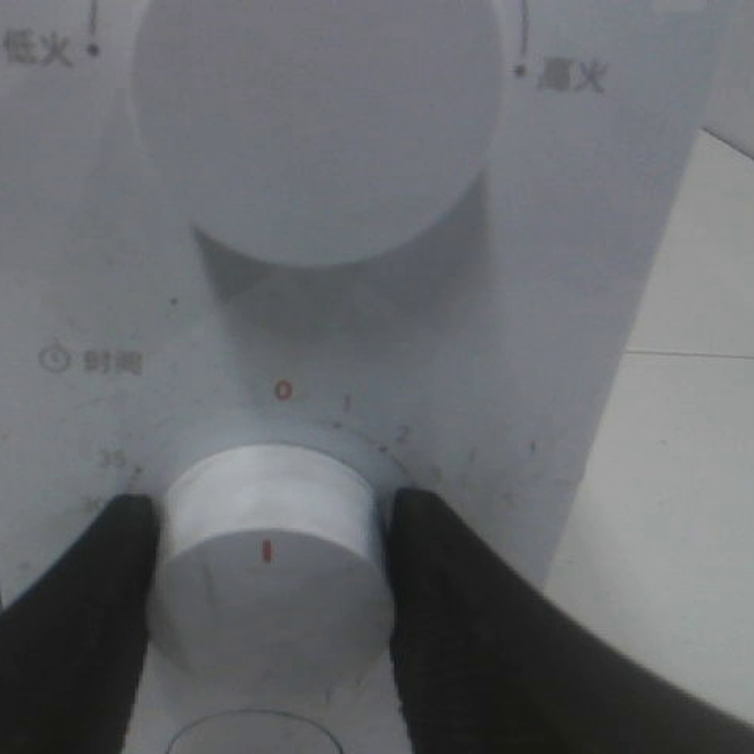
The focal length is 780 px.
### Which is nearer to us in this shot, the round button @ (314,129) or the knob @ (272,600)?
The round button.

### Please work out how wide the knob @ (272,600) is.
Approx. 32 mm.

